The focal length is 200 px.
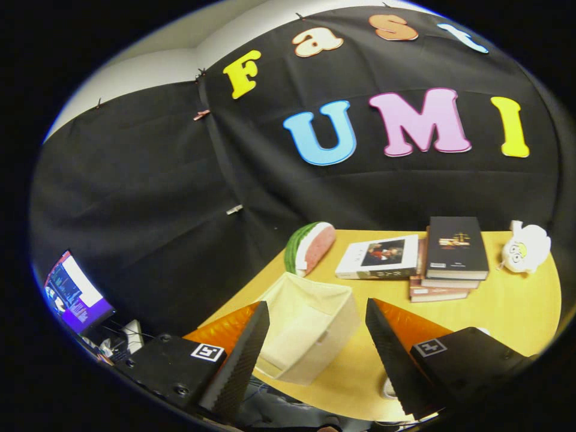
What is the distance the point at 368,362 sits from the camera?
0.967ft

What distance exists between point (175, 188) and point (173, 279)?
22.28 inches

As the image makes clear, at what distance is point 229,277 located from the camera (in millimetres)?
1114

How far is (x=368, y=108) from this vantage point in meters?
0.63

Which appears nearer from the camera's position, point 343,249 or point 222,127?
point 343,249

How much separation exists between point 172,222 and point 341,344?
3.313ft

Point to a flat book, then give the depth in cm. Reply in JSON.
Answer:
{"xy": [378, 257], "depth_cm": 55.7}

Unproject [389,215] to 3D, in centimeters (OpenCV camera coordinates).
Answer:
(45.2, -0.5, 80.4)

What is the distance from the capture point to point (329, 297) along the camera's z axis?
41.0 cm

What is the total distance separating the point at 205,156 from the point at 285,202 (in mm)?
625

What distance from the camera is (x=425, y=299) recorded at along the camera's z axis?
376mm

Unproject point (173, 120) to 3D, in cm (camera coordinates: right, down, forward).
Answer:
(-76.9, -69.9, 95.8)

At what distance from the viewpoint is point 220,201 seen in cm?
117.6

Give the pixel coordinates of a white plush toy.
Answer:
[525,247]

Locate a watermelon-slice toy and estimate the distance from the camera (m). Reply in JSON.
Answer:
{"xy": [309, 247], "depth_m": 0.692}

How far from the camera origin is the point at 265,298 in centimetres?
43.0

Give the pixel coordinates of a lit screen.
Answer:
(72, 294)

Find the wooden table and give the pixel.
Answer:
[504, 306]

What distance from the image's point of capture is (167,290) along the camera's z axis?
0.85 m

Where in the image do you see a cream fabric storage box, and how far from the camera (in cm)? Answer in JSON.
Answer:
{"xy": [309, 327], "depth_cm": 45.6}

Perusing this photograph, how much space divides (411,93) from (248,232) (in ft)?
4.05

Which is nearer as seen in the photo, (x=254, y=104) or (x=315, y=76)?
(x=315, y=76)

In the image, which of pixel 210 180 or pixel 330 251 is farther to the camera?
pixel 210 180
